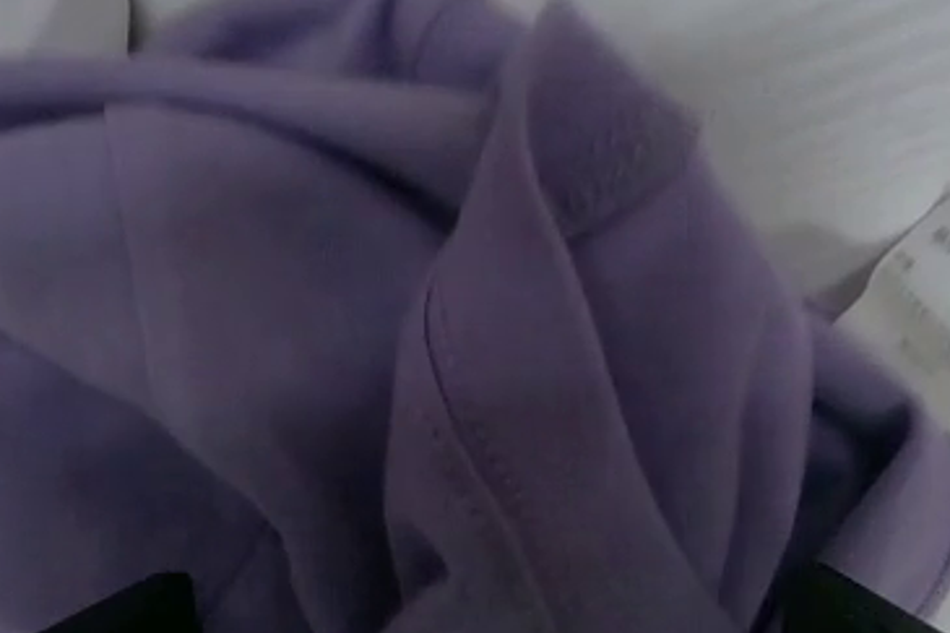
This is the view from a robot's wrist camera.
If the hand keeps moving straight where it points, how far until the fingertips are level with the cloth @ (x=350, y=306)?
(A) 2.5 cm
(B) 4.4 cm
A
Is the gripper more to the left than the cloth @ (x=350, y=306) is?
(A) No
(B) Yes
A
